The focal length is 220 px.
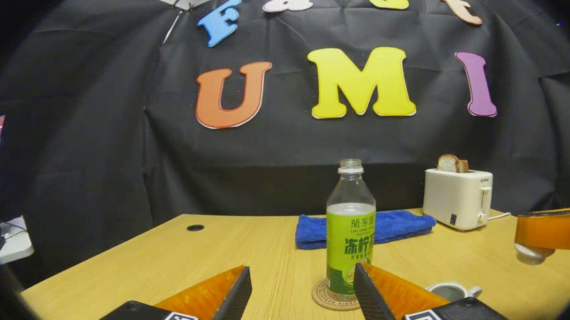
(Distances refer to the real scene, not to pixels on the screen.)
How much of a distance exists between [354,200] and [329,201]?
32 millimetres

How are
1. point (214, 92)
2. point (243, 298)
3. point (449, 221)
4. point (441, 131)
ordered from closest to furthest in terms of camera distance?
1. point (243, 298)
2. point (449, 221)
3. point (441, 131)
4. point (214, 92)

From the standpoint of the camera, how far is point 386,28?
592mm

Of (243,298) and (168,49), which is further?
(168,49)

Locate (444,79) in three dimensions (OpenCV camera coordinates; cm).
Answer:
(54.5, -33.9, 54.3)

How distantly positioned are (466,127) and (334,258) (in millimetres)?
698

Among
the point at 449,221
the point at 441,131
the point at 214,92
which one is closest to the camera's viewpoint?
the point at 449,221

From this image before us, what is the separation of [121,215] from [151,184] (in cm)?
19.1

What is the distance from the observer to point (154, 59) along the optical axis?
72.9cm

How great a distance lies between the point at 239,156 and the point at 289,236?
0.34m

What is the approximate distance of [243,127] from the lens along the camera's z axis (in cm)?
68.5

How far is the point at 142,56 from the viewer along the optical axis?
661mm

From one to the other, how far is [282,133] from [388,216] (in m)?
0.41

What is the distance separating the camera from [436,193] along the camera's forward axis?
0.48m

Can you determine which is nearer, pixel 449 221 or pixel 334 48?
pixel 449 221

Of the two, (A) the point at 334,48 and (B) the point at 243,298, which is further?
(A) the point at 334,48

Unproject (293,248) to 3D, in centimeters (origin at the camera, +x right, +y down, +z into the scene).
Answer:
(1.6, 21.1, 41.4)

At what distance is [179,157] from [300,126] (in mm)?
454

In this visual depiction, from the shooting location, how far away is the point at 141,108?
0.70 m

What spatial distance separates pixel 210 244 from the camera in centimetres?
44.1

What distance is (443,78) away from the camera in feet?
1.79

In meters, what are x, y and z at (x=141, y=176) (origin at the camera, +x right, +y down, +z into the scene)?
(-0.564, 0.059, 0.698)

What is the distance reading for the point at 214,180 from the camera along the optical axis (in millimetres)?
708
